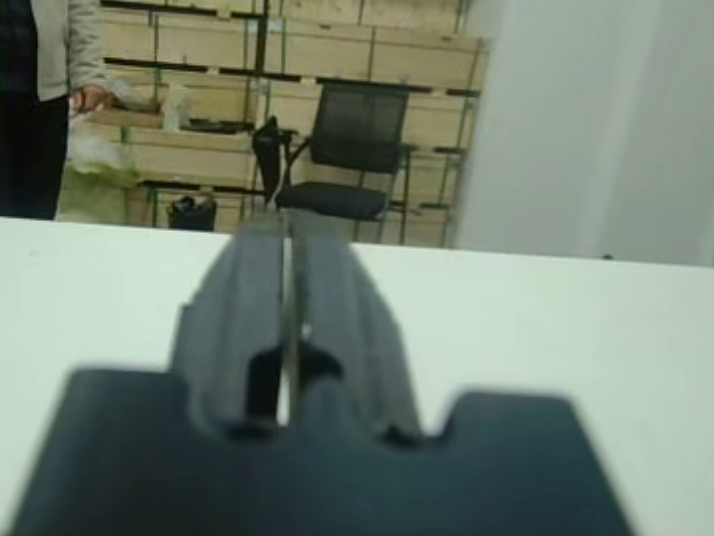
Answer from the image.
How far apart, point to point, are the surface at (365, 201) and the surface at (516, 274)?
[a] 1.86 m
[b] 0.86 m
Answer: [a]
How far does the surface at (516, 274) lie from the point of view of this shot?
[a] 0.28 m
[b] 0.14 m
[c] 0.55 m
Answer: [c]
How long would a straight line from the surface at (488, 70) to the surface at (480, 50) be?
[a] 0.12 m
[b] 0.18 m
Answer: [b]
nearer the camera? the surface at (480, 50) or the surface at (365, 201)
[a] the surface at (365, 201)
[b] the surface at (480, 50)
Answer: [a]
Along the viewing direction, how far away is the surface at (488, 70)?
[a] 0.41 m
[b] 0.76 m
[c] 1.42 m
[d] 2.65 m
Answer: [d]
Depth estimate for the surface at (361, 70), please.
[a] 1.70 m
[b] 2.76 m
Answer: [b]
